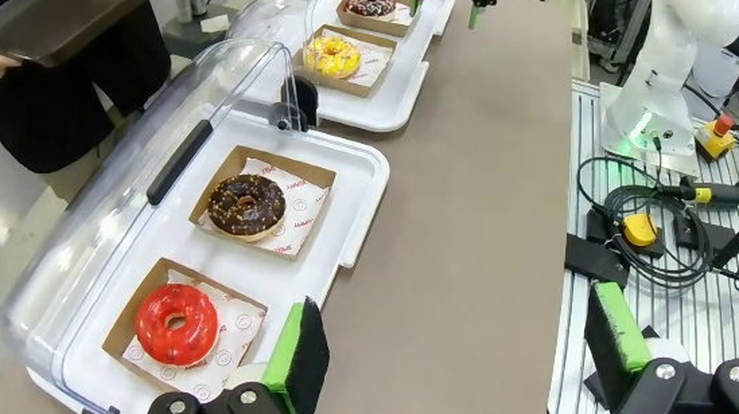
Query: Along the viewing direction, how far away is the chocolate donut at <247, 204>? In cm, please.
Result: 55.6
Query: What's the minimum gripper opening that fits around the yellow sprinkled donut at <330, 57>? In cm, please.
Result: 8.9
